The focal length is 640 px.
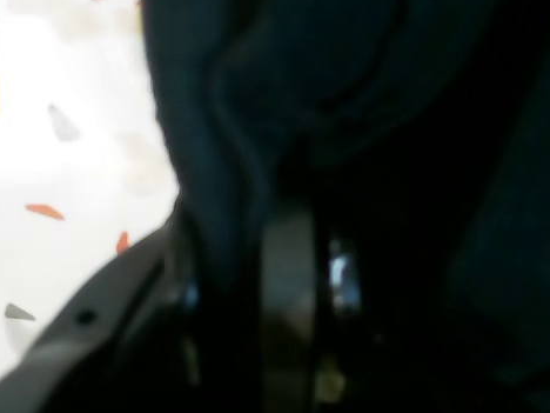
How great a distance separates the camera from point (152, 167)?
127mm

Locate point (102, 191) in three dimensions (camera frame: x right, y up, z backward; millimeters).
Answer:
(-35, 3, -130)

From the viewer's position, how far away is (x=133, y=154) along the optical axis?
126 mm

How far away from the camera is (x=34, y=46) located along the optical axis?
119mm

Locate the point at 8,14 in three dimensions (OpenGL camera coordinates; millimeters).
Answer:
(-48, 34, -117)

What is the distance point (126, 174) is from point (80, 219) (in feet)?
0.052

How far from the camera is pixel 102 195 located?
13.1 cm

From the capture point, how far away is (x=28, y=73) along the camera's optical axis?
12.1 cm

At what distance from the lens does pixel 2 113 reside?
4.95 inches

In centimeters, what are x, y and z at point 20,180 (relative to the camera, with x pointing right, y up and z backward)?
(-5.3, 0.5, -13.2)

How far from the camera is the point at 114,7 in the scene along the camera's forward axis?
0.371 ft

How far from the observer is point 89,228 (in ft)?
0.442

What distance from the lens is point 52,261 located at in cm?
14.0
